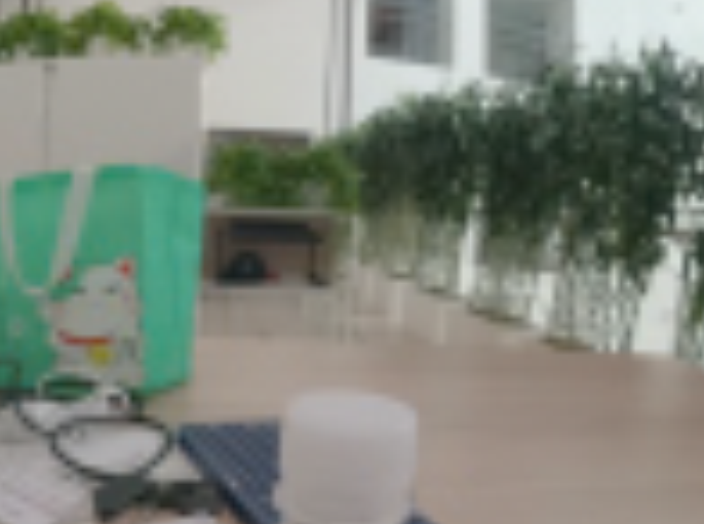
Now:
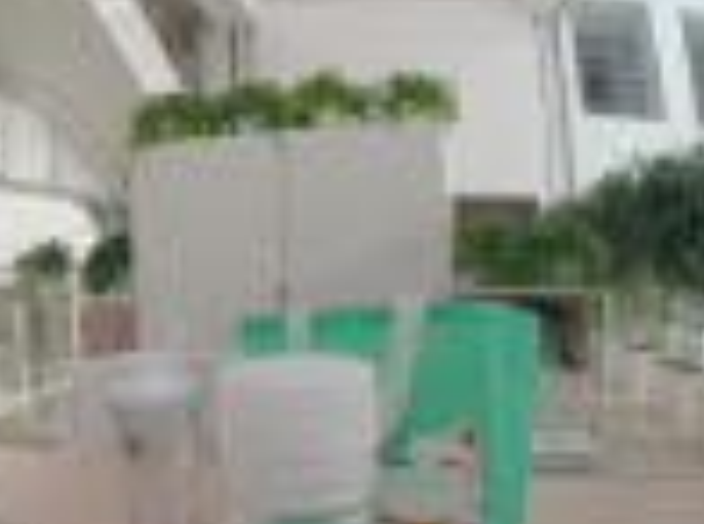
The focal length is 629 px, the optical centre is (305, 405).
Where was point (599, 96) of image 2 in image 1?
[389, 42]
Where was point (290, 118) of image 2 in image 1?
[64, 46]
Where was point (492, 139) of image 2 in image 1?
[270, 77]
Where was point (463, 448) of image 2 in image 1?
[122, 277]
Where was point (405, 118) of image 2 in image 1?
[173, 49]
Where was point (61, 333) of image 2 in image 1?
out of view
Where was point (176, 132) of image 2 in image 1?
out of view
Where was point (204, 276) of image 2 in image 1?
out of view
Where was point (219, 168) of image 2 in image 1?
out of view
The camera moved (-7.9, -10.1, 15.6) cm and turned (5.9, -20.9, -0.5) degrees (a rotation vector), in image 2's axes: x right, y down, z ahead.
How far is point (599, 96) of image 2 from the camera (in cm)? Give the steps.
Match in image 1: (389, 42)
Lens distortion: too large to triangulate
Estimated depth ≈ 570.9 cm
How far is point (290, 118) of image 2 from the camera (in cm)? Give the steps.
Match in image 1: (64, 46)
Lens distortion: too large to triangulate
Estimated depth ≈ 280.4 cm
